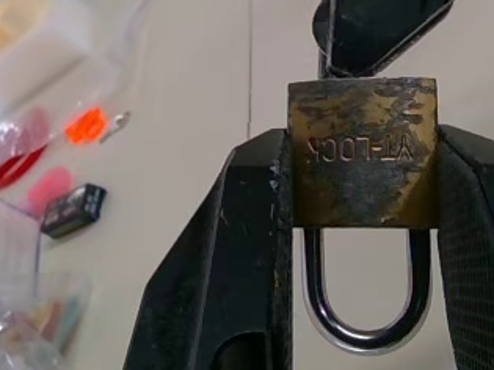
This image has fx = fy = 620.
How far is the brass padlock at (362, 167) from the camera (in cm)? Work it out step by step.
Real span ~ 2.3 cm
Edge pixels: (362, 79), (362, 226)
Span in the image = 226 - 79 = 147 px
Distance = focal length * real span / span in the image = 620 * 2.3 / 147 = 9.7 cm
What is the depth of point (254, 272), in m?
0.065
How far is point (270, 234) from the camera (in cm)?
6.9
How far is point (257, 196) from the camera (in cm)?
7.5
